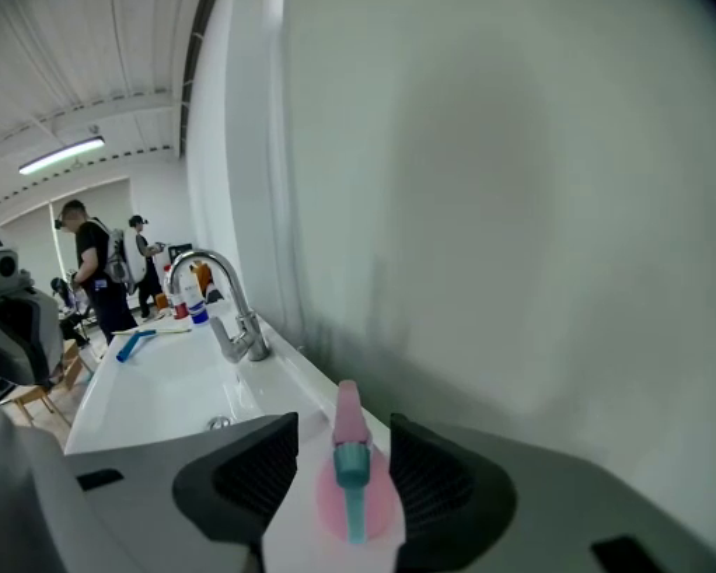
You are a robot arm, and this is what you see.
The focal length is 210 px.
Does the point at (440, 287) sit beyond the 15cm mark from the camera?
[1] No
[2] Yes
[2] Yes

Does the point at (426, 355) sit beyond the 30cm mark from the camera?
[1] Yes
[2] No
[1] Yes

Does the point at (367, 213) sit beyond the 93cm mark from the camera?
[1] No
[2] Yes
[1] No

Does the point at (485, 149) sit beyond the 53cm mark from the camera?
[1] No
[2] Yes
[1] No

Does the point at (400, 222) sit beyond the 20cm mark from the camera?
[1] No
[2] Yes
[2] Yes

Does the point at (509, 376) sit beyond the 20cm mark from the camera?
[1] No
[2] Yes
[2] Yes

